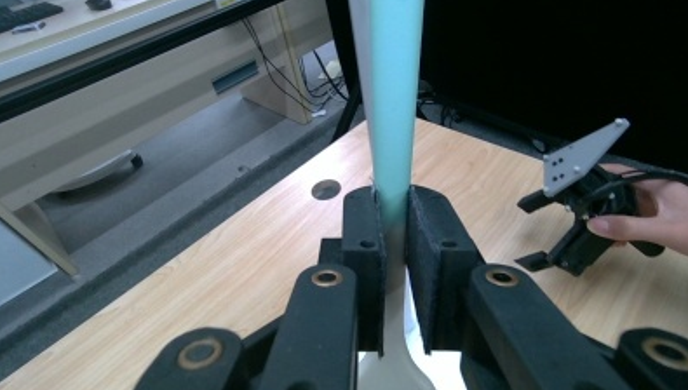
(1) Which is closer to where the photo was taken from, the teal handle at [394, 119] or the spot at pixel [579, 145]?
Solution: the teal handle at [394, 119]
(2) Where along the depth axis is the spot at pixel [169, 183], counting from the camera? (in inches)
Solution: 66.8in
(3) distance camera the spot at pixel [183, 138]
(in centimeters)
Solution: 195.7cm
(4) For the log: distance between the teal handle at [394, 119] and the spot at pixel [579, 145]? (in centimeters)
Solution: 34.2cm
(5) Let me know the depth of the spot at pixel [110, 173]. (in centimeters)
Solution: 172.6cm
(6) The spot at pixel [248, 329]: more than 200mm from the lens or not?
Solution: yes
